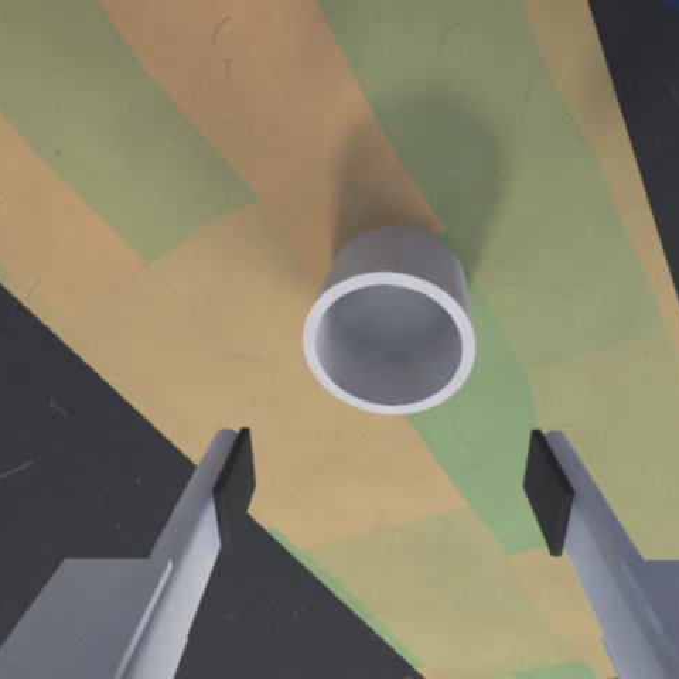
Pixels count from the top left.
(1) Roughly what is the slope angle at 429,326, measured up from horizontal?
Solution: 0 degrees.
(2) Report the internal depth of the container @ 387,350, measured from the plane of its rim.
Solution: 3 centimetres.
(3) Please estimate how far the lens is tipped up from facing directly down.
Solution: 36 degrees.
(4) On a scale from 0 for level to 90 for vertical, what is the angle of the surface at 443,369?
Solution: 88 degrees.
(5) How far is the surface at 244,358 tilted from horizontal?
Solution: 0 degrees.
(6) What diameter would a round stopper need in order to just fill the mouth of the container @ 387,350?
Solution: 4 centimetres.
